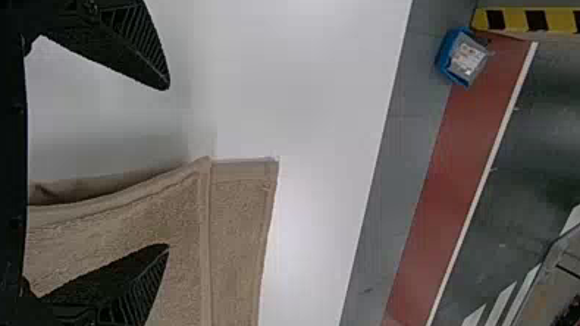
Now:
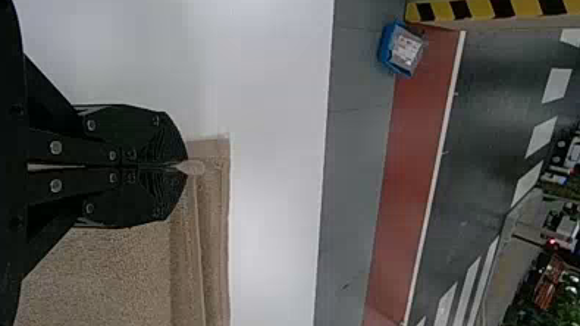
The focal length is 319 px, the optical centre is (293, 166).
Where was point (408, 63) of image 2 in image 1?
[468, 73]
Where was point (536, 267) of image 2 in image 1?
[579, 304]
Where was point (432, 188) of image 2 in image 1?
[473, 205]
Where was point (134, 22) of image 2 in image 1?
[211, 51]
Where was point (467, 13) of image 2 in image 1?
[544, 26]
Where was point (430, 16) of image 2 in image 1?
[501, 25]
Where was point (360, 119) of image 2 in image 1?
[407, 126]
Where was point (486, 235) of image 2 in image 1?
[527, 261]
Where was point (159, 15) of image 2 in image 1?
[234, 44]
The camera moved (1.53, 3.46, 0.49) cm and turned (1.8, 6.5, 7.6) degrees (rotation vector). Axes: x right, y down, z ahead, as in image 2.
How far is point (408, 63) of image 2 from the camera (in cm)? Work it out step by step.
Same point in image 1: (468, 73)
Lens distortion: small
Without the rotation = (468, 73) rotated by (-1.8, -6.5, -7.6) degrees = (410, 70)
Disparity in y = 70 - 63 = 7 px, too small to triangulate
Depth: about 177.5 cm
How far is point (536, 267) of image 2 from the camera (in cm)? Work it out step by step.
Same point in image 1: (579, 304)
Lens distortion: small
Without the rotation = (579, 304) rotated by (-1.8, -6.5, -7.6) degrees = (537, 269)
Disparity in y = 269 - 267 = 2 px, too small to triangulate
Depth: about 1014.1 cm
